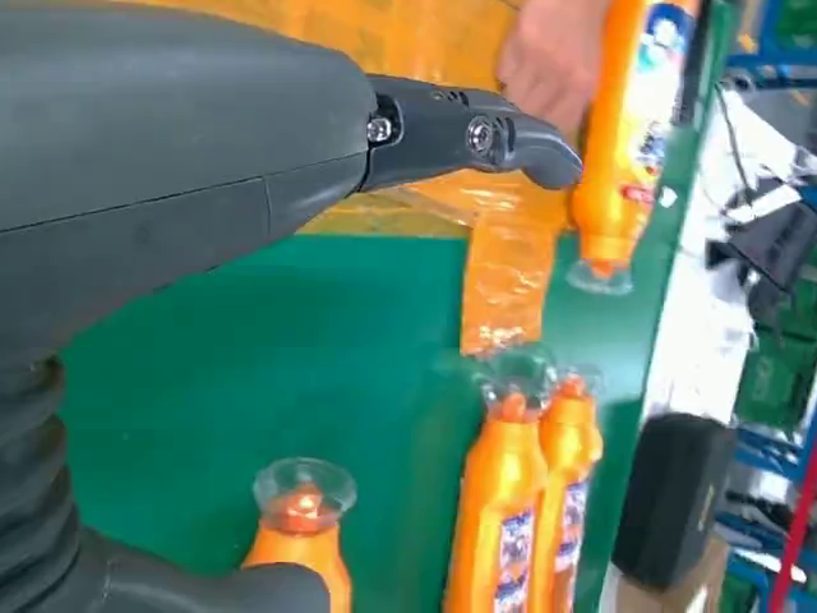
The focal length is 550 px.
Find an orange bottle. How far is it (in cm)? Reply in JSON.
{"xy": [521, 479], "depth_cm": 42.8}
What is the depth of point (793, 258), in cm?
82.0
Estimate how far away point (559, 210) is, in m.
0.472
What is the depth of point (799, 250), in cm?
82.2
